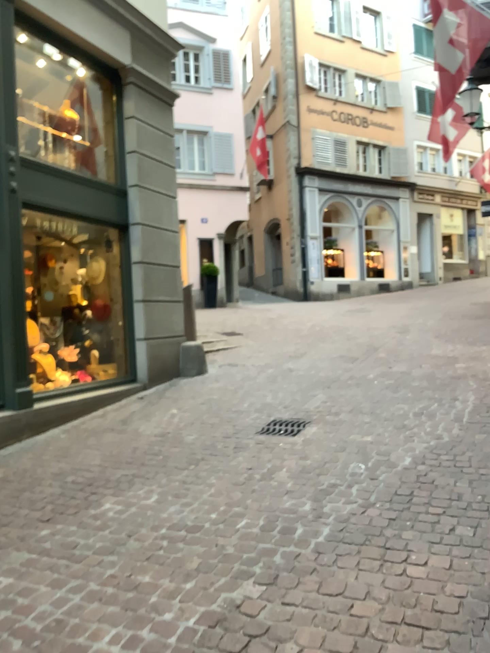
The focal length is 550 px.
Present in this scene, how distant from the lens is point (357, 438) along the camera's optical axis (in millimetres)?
4176

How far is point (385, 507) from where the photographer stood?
2.96 m

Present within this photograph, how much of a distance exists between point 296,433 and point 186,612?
237cm

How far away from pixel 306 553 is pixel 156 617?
74 centimetres

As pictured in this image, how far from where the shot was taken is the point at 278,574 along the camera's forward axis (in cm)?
238

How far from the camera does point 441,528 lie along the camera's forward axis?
2660 mm

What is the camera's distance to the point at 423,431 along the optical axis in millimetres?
4199

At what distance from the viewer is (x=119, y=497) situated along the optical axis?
3434 mm

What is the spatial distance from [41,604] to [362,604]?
134 cm

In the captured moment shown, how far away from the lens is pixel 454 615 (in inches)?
79.1

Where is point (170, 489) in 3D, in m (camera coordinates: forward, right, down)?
(3.49, -0.46, 1.08)

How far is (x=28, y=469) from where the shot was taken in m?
4.09

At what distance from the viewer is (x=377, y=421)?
4570mm

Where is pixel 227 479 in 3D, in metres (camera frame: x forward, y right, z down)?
(3.59, -0.11, 1.05)

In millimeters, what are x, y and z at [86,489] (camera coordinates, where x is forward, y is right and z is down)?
(3600, -1028, 1116)
